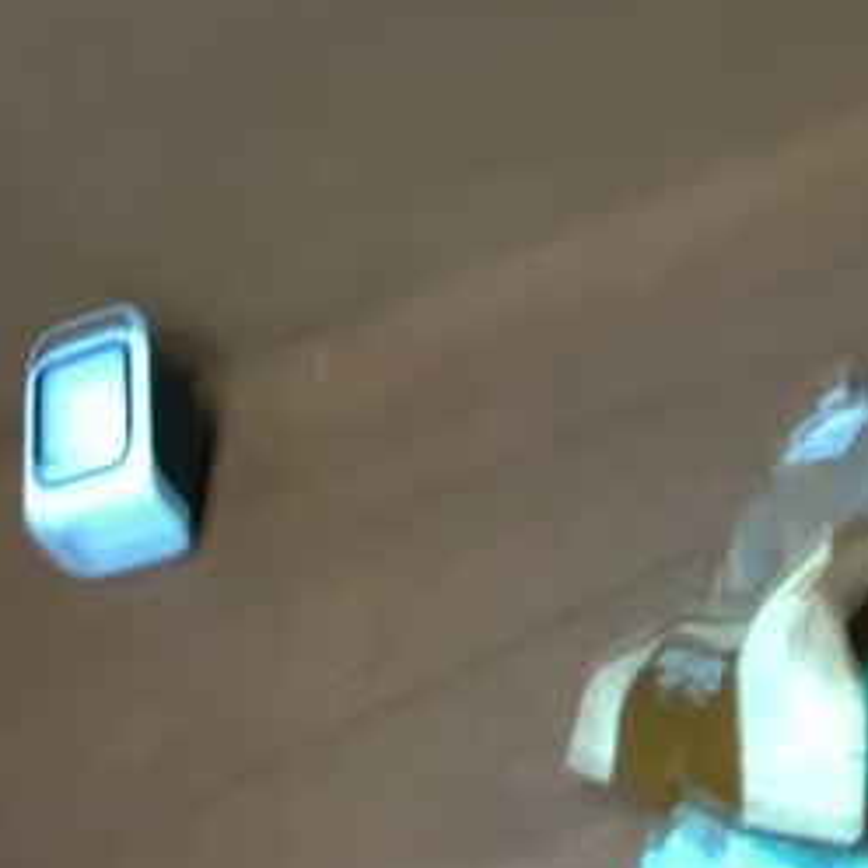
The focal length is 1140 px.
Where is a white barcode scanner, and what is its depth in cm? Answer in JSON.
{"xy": [113, 411], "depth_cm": 66.3}
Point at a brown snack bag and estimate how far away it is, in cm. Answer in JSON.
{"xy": [719, 722], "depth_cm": 39.4}
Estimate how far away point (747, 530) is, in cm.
51.6
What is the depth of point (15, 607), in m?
0.708
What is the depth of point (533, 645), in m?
0.545
